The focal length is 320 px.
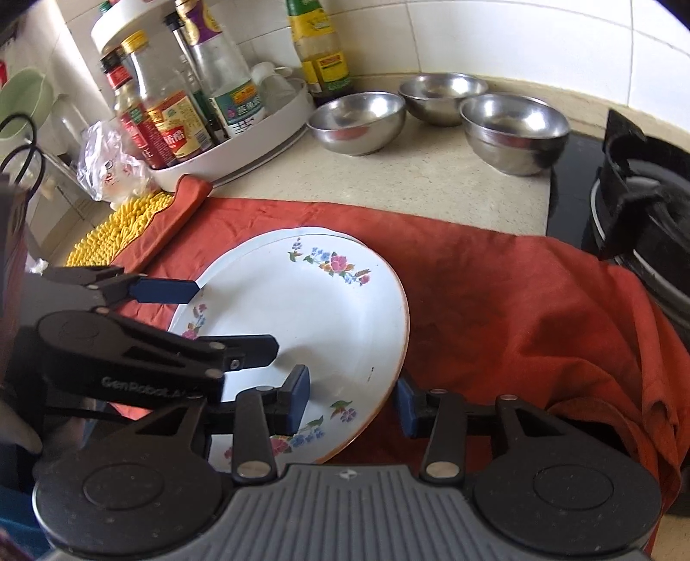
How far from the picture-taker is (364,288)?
16.9 cm

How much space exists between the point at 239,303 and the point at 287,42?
0.538 meters

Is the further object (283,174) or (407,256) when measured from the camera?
(283,174)

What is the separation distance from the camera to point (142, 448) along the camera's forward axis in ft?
0.179

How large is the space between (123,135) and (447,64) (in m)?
0.496

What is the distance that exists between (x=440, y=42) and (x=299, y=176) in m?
0.305

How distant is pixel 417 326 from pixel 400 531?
170 mm

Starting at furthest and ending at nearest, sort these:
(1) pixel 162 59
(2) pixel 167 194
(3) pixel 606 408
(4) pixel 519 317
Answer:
(2) pixel 167 194
(1) pixel 162 59
(4) pixel 519 317
(3) pixel 606 408

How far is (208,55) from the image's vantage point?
0.278m

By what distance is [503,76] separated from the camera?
0.343 m

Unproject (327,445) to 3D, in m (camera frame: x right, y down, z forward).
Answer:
(-0.009, 0.062, 0.126)

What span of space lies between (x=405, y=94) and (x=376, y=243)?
21.8 cm

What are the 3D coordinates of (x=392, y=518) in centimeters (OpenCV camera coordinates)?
(0.8, 3.6, 4.4)

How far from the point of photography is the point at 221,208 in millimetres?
364

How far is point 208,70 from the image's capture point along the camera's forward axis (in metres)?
0.294

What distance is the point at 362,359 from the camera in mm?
148

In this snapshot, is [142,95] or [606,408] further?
[142,95]

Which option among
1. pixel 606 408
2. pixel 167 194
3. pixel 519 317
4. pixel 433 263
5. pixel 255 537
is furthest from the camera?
pixel 167 194

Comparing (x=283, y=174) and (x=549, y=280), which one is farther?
(x=283, y=174)

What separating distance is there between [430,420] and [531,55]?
0.482m

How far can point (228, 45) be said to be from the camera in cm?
28.2

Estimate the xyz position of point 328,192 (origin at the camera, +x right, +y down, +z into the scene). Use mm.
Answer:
(-20, -112, 326)

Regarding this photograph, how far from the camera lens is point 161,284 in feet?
0.681
